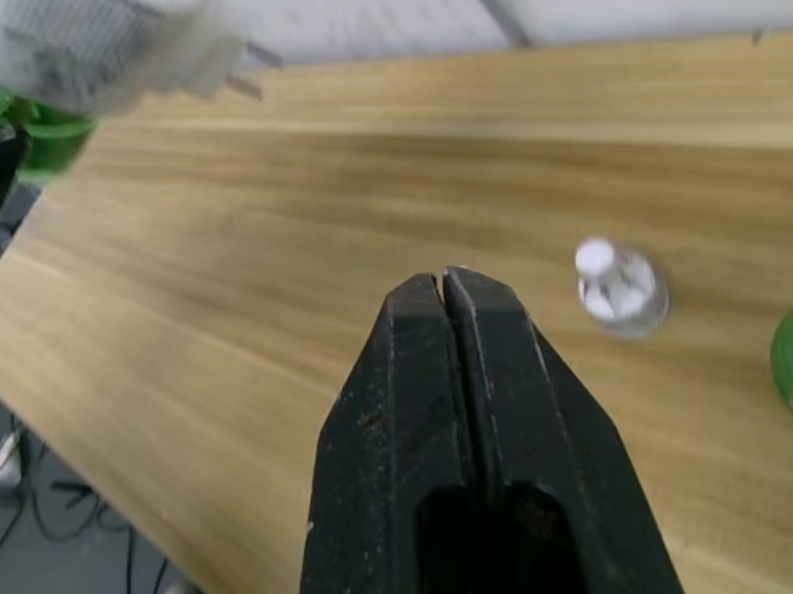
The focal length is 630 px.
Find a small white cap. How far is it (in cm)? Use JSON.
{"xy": [597, 255], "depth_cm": 20.7}
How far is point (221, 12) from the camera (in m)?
0.18
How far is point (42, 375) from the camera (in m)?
0.48
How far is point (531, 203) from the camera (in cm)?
30.5
